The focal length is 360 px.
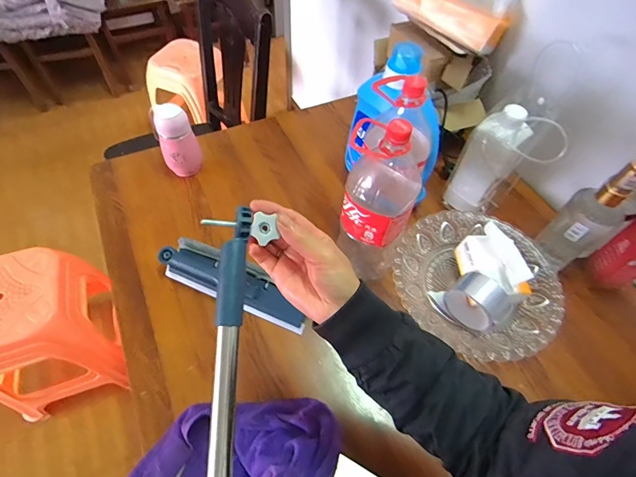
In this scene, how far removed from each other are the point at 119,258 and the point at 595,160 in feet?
3.066

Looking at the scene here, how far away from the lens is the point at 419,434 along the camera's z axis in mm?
335

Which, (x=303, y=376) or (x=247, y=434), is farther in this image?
(x=303, y=376)

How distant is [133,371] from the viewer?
58.0 centimetres

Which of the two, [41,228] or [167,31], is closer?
[41,228]

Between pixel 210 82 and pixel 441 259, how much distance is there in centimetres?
107.2

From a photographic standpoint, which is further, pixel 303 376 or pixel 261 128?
pixel 261 128

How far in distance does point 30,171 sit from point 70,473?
1.506 metres

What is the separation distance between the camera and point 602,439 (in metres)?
0.220

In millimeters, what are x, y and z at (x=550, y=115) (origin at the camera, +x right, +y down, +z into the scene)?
(407, -215, 636)

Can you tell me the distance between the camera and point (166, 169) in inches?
32.79

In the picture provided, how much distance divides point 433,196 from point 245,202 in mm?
419

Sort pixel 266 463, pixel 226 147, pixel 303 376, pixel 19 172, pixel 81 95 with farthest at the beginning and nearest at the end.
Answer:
1. pixel 81 95
2. pixel 19 172
3. pixel 226 147
4. pixel 303 376
5. pixel 266 463

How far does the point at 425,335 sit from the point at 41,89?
264.7 centimetres

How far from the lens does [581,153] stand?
706 mm

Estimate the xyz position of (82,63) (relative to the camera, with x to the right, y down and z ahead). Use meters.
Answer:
(-1.339, -1.000, 2.067)

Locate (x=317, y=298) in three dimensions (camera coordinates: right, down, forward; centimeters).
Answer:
(0.0, 5.8, 34.9)

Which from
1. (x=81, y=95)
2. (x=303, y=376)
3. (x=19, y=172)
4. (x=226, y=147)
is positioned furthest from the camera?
(x=81, y=95)

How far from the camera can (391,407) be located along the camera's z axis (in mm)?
340

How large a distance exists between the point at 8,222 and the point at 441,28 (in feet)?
6.786

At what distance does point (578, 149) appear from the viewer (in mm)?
706

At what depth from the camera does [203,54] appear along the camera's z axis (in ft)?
4.166

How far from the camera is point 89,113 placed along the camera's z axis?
2199 mm
